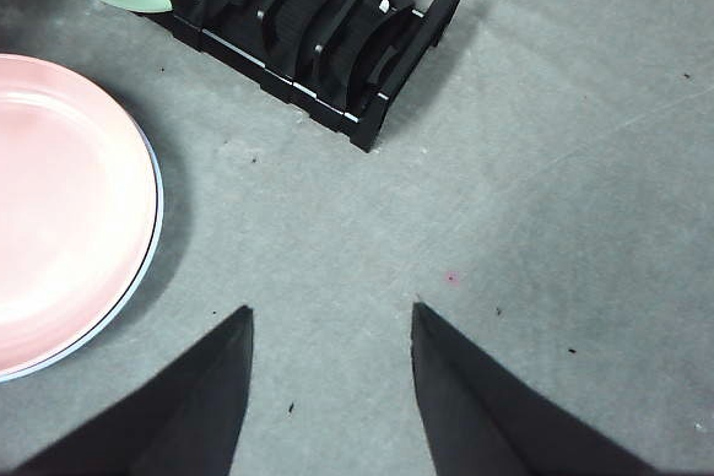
The pink plate @ x=28, y=217 sits 12.1 in from the gripper's fingertips.
